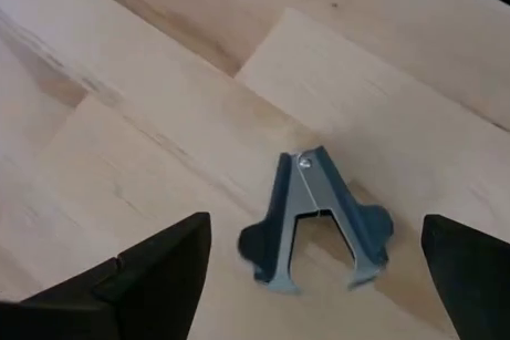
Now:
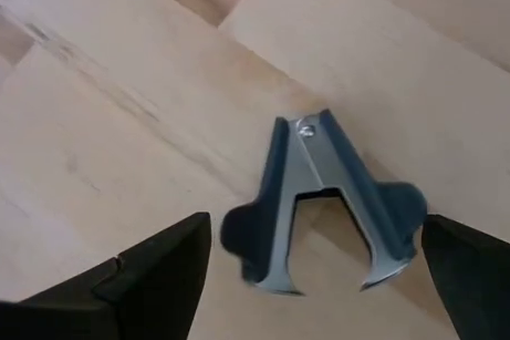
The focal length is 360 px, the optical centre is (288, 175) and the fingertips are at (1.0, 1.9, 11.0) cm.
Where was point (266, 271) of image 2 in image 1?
[272, 274]
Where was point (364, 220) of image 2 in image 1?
[349, 235]
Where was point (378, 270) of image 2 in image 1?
[359, 274]
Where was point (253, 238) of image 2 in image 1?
[263, 248]
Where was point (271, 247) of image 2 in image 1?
[277, 255]
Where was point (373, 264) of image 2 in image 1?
[355, 269]
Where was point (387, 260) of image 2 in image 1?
[366, 266]
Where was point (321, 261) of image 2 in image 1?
[317, 267]
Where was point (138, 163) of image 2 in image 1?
[170, 189]
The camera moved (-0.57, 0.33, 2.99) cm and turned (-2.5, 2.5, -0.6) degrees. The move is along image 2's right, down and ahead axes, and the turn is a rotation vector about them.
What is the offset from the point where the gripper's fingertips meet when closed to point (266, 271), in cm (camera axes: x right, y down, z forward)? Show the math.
Same point in image 1: (272, 274)
Lens distortion: small
Without the rotation = (272, 274) rotated by (2.5, -2.5, 0.6) degrees = (256, 257)
Shift in y = 257 - 271 = -14 px
Pixels from centre = 257 - 175 = 82 px
Depth = (focal length · move down - pixels from centre · move ahead) / shift = (360 · 0.33 - 82 · 2.99) / (-14) = (118.8 - 245.18) / (-14) = -126.38 / (-14) = 9.0 cm
Right of the camera = (x - centre x) · depth / focal length = (266 - 288) · 9.0 / 360 = -0.6 cm
Down from the camera = (y - centre y) · depth / focal length = (271 - 175) · 9.0 / 360 = 2.4 cm
Offset = (right, down, depth) - fingertips = (-0.6, 2.4, 9.0) - (1.0, 1.9, 11.0) = (-1.6, 0.5, -2.0) cm
Between the fingers? yes
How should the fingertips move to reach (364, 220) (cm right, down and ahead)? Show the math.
Same point in image 1: (349, 235)
Lens distortion: small
Without the rotation = (349, 235) rotated by (2.5, -2.5, 0.6) degrees = (332, 219)
Shift in x = 332 - 364 = -32 px
Pixels from centre = 332 - 288 = 44 px
Depth = (focal length · move right - pixels from centre · move ahead) / shift = (360 · (-0.57) - 44 · 2.99) / (-32) = (-205.2 - 131.56) / (-32) = -336.76 / (-32) = 10.5 cm
Right of the camera = (x - centre x) · depth / focal length = (364 - 288) · 10.5 / 360 = 2.2 cm
Down from the camera = (y - centre y) · depth / focal length = (220 - 175) · 10.5 / 360 = 1.3 cm
Offset = (right, down, depth) - fingertips = (2.2, 1.3, 10.5) - (1.0, 1.9, 11.0) = (1.2, -0.6, -0.5) cm
Between the fingers? yes
